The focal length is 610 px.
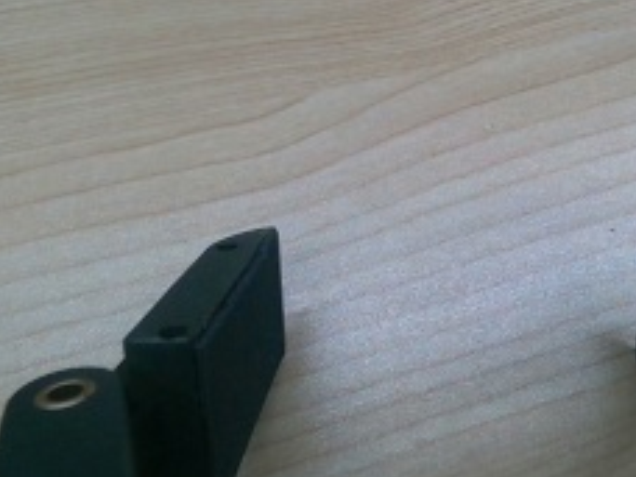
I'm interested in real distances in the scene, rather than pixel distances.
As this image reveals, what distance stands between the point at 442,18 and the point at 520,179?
5.1 cm

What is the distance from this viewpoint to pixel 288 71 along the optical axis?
143 millimetres

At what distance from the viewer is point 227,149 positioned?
0.440 feet

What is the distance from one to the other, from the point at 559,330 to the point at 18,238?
4.18 inches

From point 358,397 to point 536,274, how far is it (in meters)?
0.041

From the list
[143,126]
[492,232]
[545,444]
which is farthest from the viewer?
[143,126]

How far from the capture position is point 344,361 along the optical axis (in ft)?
0.354

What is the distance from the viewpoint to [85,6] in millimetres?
161

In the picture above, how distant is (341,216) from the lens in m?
0.123

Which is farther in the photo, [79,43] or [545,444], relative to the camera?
[79,43]

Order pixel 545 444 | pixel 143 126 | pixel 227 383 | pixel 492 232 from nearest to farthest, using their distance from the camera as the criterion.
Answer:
pixel 227 383, pixel 545 444, pixel 492 232, pixel 143 126

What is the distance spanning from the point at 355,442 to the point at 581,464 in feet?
0.123

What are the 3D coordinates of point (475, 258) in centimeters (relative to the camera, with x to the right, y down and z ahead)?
(3.1, 0.4, 11.4)

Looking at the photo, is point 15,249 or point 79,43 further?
point 79,43

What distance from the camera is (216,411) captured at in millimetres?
71

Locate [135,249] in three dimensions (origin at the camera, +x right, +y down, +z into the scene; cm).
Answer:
(-3.5, 0.2, 12.4)

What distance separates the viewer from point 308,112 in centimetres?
13.7

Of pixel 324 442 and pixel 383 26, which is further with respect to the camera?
pixel 383 26

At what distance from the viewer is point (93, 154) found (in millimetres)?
137

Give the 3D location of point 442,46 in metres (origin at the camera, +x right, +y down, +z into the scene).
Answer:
(0.030, -0.046, 0.142)

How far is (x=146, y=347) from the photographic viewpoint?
0.226ft

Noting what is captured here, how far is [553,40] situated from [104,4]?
0.369 feet
